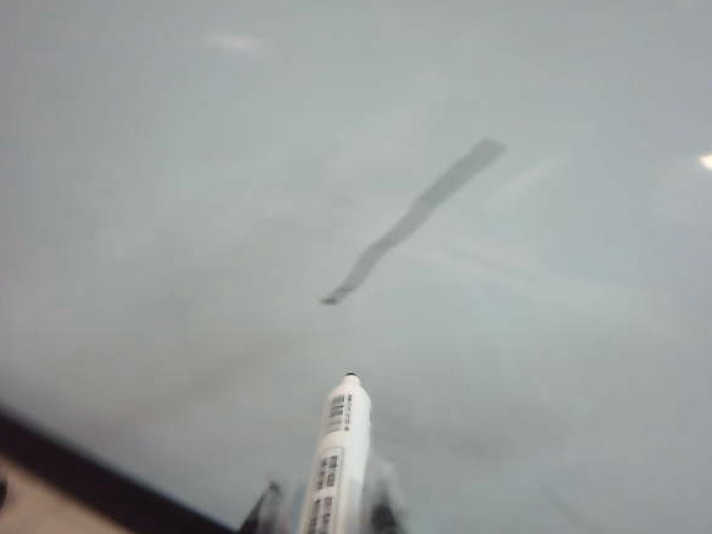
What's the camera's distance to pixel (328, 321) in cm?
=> 32.2 cm.
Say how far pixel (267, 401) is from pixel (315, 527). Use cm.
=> 27.8 cm.
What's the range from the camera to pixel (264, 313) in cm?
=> 34.0 cm.
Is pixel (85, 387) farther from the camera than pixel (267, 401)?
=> Yes.
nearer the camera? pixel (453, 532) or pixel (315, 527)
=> Pixel (315, 527).
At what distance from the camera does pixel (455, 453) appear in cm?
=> 30.9 cm.
